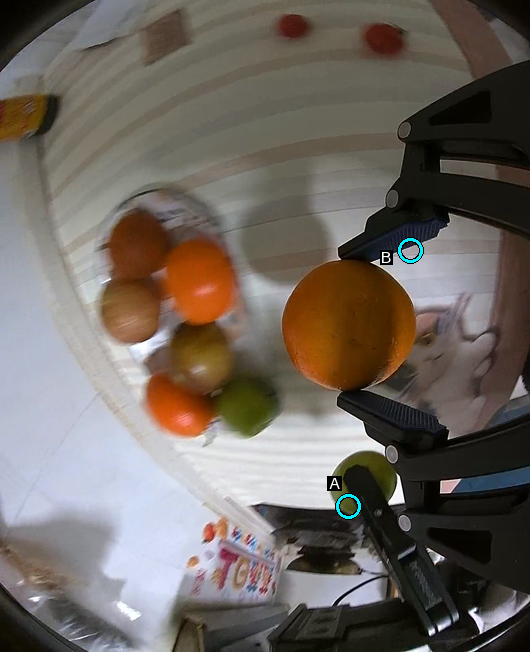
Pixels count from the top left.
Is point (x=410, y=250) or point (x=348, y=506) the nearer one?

Point (x=348, y=506).

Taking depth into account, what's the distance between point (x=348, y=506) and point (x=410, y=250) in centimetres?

18.4 centimeters.

